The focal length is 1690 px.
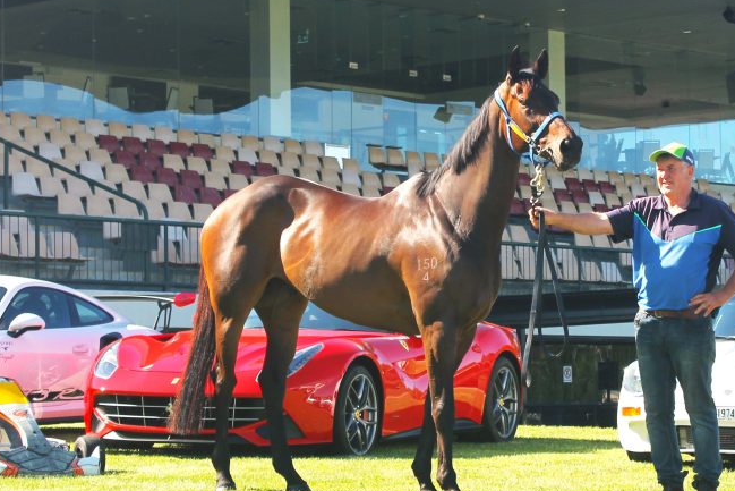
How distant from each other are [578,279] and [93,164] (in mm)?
8077

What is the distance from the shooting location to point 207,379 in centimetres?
1098

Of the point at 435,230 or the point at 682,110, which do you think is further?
the point at 682,110

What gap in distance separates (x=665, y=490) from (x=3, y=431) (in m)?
4.43

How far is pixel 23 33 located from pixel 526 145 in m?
23.8

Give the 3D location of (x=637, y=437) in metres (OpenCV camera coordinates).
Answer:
(2.00, 1.42, 12.49)

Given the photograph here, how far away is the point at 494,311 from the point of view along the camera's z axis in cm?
1924

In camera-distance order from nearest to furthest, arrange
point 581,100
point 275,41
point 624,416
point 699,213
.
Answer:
point 699,213 < point 624,416 < point 275,41 < point 581,100

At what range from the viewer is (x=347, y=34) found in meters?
37.1

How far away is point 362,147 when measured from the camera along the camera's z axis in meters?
36.3

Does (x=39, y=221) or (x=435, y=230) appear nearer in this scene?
(x=435, y=230)

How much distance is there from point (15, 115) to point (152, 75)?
4670mm

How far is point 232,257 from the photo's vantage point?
1027 cm

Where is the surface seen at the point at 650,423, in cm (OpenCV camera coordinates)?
(154, 97, 916)

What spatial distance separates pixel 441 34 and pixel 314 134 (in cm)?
508

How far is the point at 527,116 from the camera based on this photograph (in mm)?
9078

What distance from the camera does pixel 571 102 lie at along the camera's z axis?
41.7m

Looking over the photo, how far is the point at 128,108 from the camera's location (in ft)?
107

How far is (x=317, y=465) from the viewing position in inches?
468

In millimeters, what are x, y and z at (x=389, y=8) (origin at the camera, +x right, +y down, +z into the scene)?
(484, -5309, 38023)

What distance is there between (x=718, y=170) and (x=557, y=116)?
34.8 metres

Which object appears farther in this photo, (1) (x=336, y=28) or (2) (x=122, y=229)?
(1) (x=336, y=28)

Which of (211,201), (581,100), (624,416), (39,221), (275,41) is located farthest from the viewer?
(581,100)
